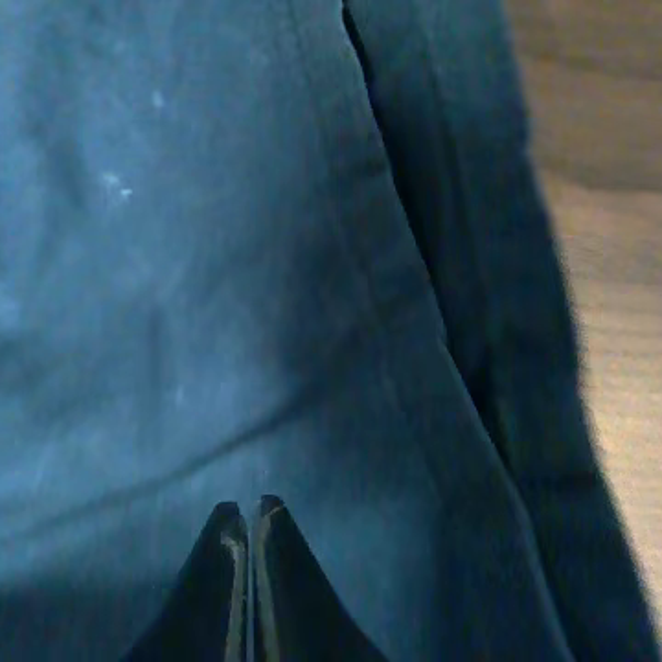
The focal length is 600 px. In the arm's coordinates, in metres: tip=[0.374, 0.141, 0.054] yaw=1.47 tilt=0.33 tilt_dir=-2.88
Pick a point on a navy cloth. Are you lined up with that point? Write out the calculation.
Navy cloth: at (32, 278)
Where the gripper would land: (275, 429)
Error right in the picture ≈ -0.067 m
Error up in the picture ≈ 0.040 m
Picture right, in the arm's axes = (cos(yaw), sin(yaw)) = (cos(1.47), sin(1.47)) = (0.101, 0.995)
Picture up, in the arm's axes = (-sin(yaw), cos(yaw)) = (-0.995, 0.101)
Move = error right × picture right + error up × picture up = -0.067 × (0.101, 0.995) + 0.040 × (-0.995, 0.101) = (-0.047, -0.063) m
Goal = tip + move = (0.374, 0.141) + (-0.047, -0.063) = (0.327, 0.078) m
Distance to move = √((-0.047)² + (-0.063)²) = 0.079 m
Lined up (within 0.02 m)? 0.079 ≥ 0.02, so no
